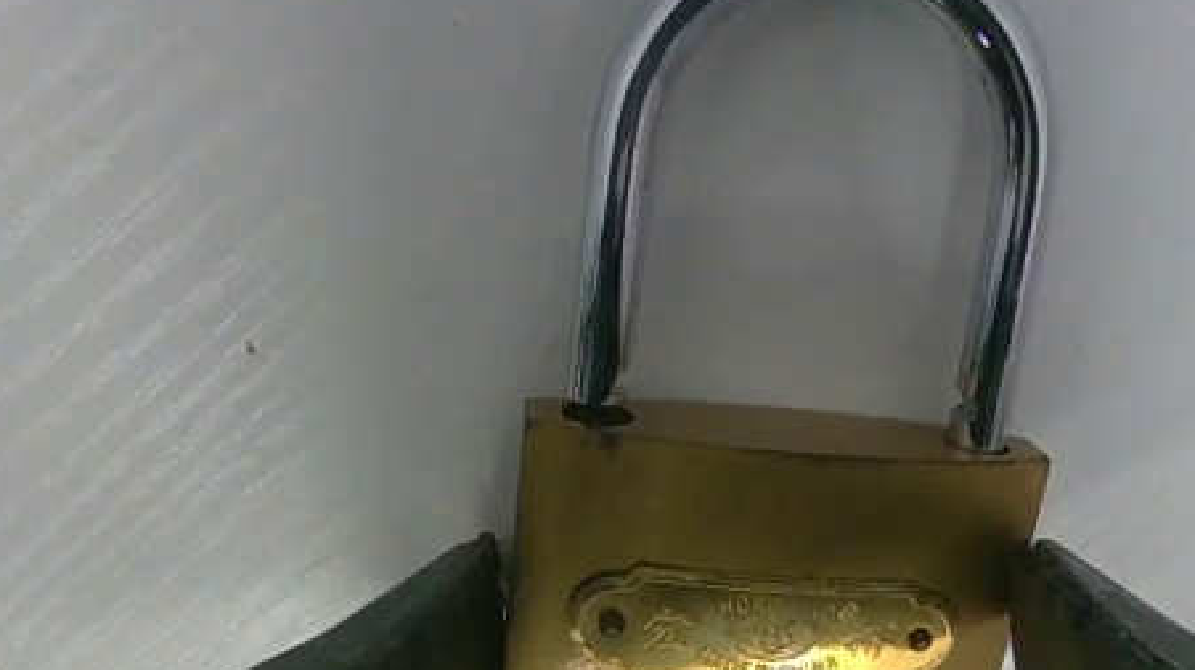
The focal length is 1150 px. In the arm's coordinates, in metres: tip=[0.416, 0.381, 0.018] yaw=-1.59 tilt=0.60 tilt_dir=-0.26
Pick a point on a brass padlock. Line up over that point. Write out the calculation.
Brass padlock: at (767, 549)
Where the gripper would land: (753, 561)
Offset right in the picture ≈ 0.000 m
Offset up in the picture ≈ 0.007 m
Picture right, in the arm's axes = (cos(yaw), sin(yaw)) = (cos(-1.59), sin(-1.59)) = (-0.019, -1.000)
Picture up, in the arm's axes = (-sin(yaw), cos(yaw)) = (1.000, -0.019)
Move = offset right × picture right + offset up × picture up = 0.000 × (-0.019, -1.000) + 0.007 × (1.000, -0.019) = (0.007, 0.000) m
Goal = tip + move = (0.416, 0.381) + (0.007, 0.000) = (0.423, 0.381) m
Distance to move = √(0.007² + 0.000²) = 0.007 m
Lined up before moving (within 0.02 m)? 0.007 < 0.02, so yes
